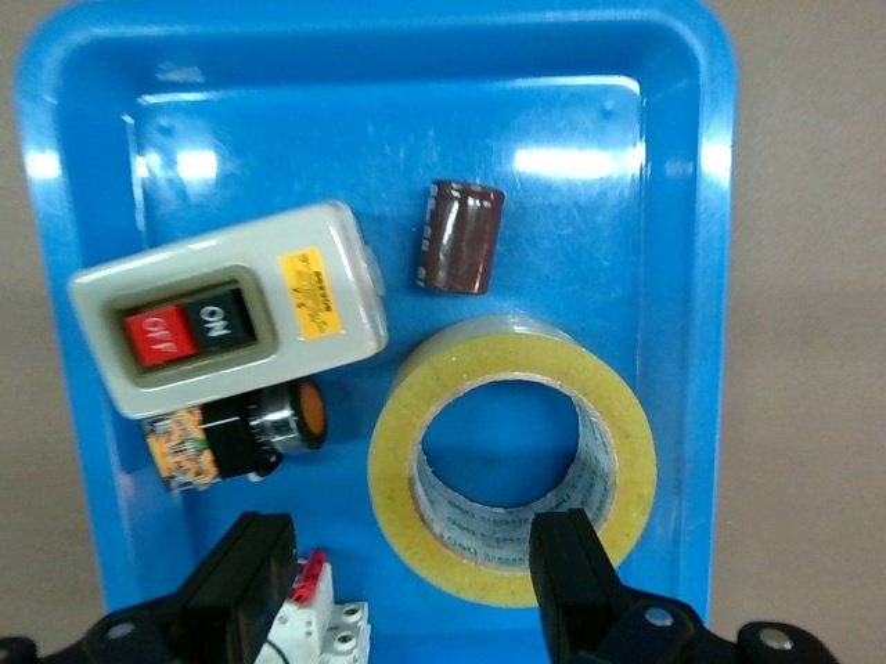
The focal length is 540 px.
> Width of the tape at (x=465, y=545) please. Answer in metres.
0.111 m
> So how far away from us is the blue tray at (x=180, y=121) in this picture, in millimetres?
221 mm
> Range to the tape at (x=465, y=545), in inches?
8.6 in
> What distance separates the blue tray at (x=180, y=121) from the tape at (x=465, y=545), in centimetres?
21.1 cm
